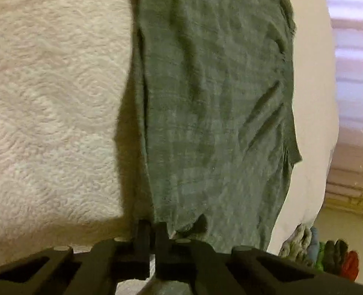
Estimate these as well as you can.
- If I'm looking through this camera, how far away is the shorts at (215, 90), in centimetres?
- 17.5 cm.
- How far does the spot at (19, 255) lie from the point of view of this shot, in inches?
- 3.7 in.
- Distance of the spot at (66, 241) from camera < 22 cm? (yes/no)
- Yes.
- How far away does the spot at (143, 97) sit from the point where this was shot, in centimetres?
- 13.2 cm.
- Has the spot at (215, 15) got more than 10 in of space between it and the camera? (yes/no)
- No.
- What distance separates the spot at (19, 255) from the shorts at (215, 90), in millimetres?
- 145 mm.
